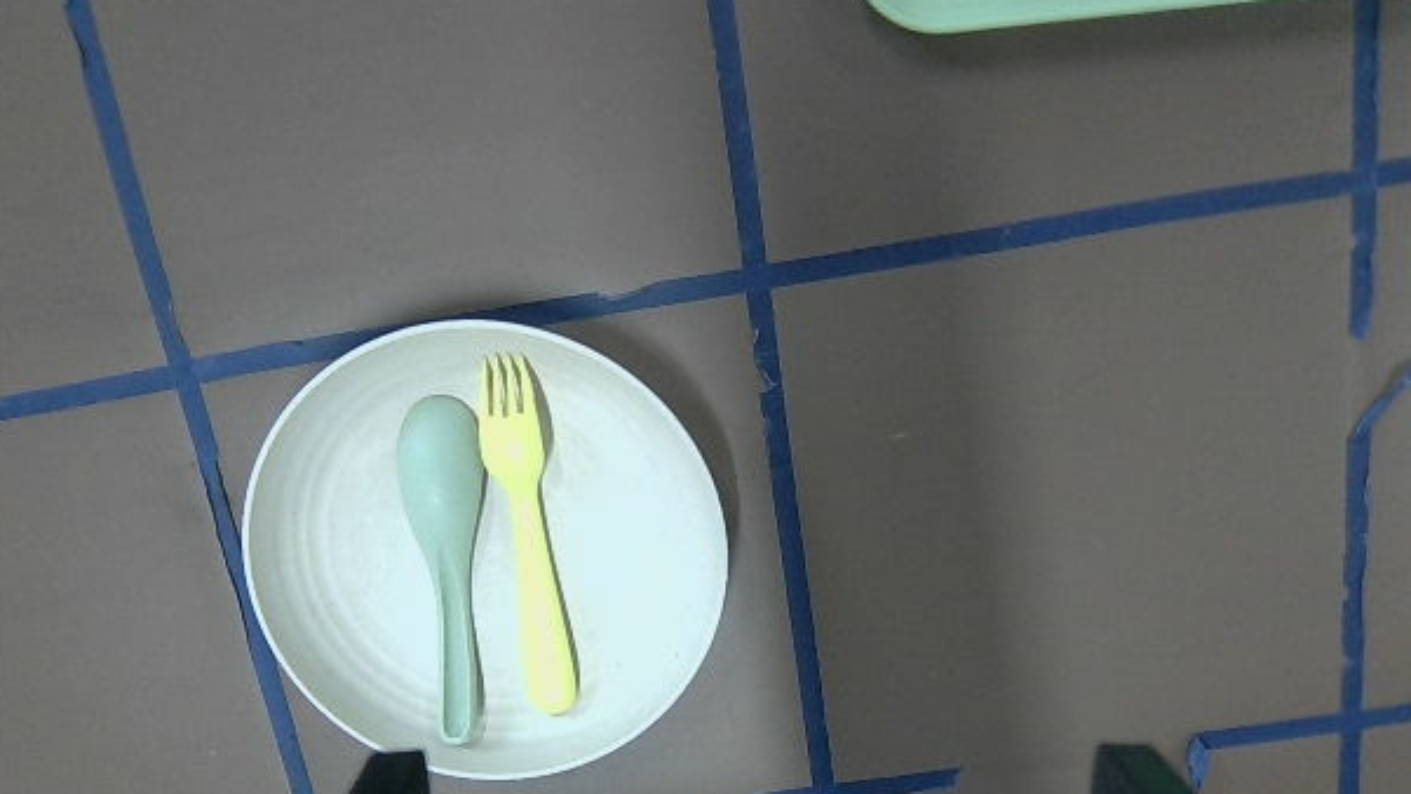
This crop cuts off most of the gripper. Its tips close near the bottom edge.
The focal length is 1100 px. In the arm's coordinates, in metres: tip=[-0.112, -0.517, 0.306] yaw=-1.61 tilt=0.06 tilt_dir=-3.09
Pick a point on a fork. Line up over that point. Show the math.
Fork: at (510, 435)
Going straight down, the gripper lands at: (718, 404)
Gap right in the picture ≈ -0.084 m
Gap up in the picture ≈ -0.008 m
Picture right, in the arm's axes = (cos(yaw), sin(yaw)) = (cos(-1.61), sin(-1.61)) = (-0.039, -0.999)
Picture up, in the arm's axes = (-sin(yaw), cos(yaw)) = (0.999, -0.039)
Move = gap right · picture right + gap up · picture up = -0.084 · (-0.039, -0.999) + (-0.008) · (0.999, -0.039) = (-0.005, 0.084) m
New position = tip + move = (-0.112, -0.517) + (-0.005, 0.084) = (-0.117, -0.433) m
Distance to move = √((-0.005)² + 0.084²) = 0.084 m
Lined up already (within 0.02 m)? 0.084 ≥ 0.02, so no
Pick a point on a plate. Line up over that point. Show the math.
Plate: at (339, 581)
Going straight down, the gripper lands at: (718, 404)
Gap right in the picture ≈ -0.164 m
Gap up in the picture ≈ -0.074 m
Picture right, in the arm's axes = (cos(yaw), sin(yaw)) = (cos(-1.61), sin(-1.61)) = (-0.039, -0.999)
Picture up, in the arm's axes = (-sin(yaw), cos(yaw)) = (0.999, -0.039)
Move = gap right · picture right + gap up · picture up = -0.164 · (-0.039, -0.999) + (-0.074) · (0.999, -0.039) = (-0.068, 0.167) m
New position = tip + move = (-0.112, -0.517) + (-0.068, 0.167) = (-0.180, -0.350) m
Distance to move = √((-0.068)² + 0.167²) = 0.180 m
Lined up already (within 0.02 m)? 0.180 ≥ 0.02, so no
